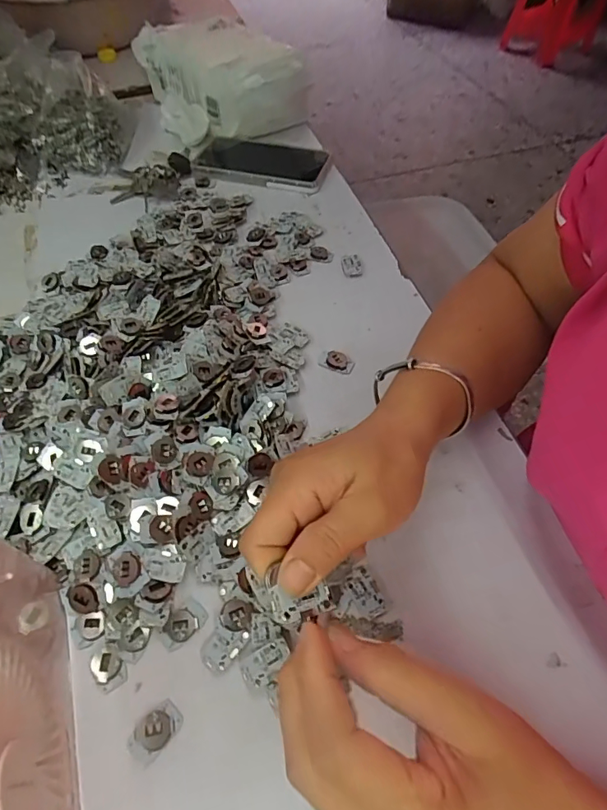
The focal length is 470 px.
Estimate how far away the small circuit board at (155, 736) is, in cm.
26.2
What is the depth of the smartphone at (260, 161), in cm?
58.5
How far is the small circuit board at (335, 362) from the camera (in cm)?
40.3
